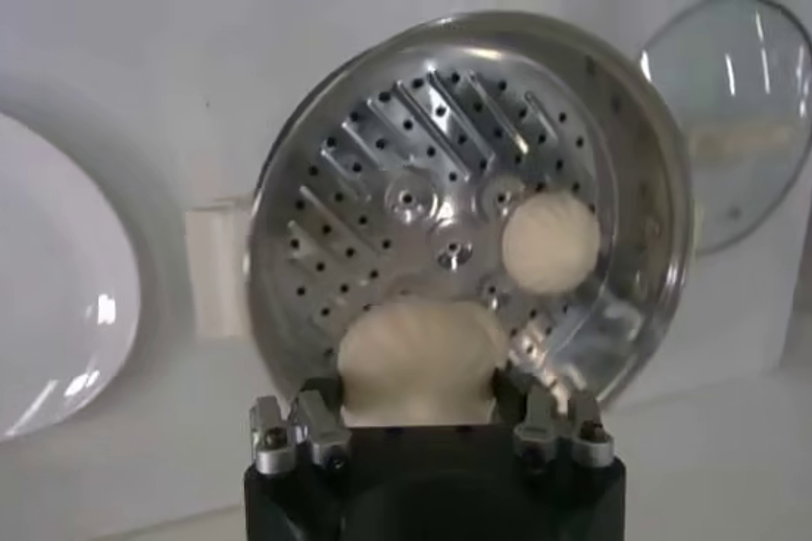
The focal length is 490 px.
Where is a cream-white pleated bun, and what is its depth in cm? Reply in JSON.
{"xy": [553, 228], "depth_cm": 34.0}
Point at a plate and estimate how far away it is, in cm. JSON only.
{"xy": [37, 275], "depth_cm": 43.9}
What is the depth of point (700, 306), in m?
0.635
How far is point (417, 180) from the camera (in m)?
0.350
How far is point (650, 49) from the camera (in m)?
0.515
